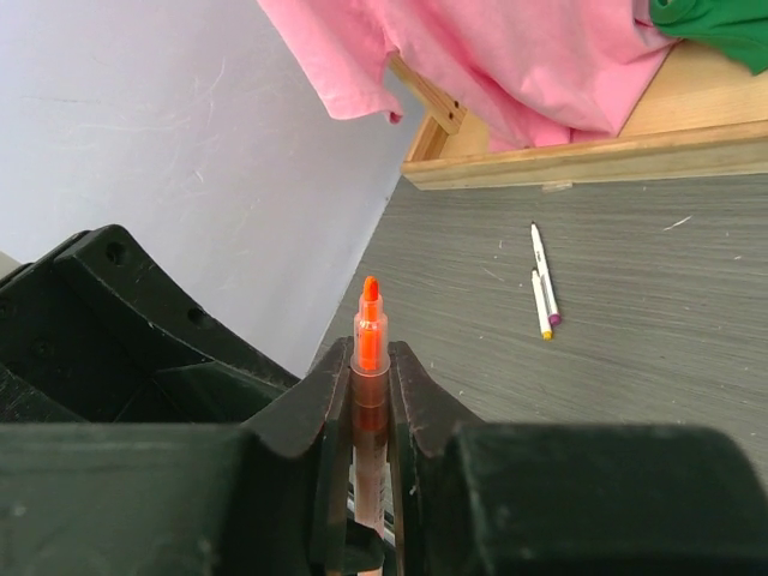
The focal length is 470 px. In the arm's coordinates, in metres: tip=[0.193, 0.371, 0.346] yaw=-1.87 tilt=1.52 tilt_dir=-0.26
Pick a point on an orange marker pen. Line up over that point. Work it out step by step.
Orange marker pen: pixel (369, 357)
Where the gripper would land: (669, 512)
Offset right in the picture ~ 0.021 m, after correcting for the viewing angle (in raw pixels, the point is left of the landing spot)
Offset up in the picture ~ -0.021 m, after correcting for the viewing angle (in raw pixels, the point is above the landing spot)
Picture right, in the arm's axes = (cos(yaw), sin(yaw)) = (cos(-1.87), sin(-1.87)) = (-0.295, -0.956)
Picture up, in the arm's axes = (-sin(yaw), cos(yaw)) = (0.956, -0.295)
Move = offset right * picture right + offset up * picture up = 0.021 * (-0.295, -0.956) + (-0.021) * (0.956, -0.295) = (-0.026, -0.014) m
Goal = tip + move = (0.193, 0.371) + (-0.026, -0.014) = (0.167, 0.357) m
Length of the move = sqrt((-0.026)**2 + (-0.014)**2) = 0.030 m
Lined up before moving (within 0.02 m)? 0.030 >= 0.02, so no
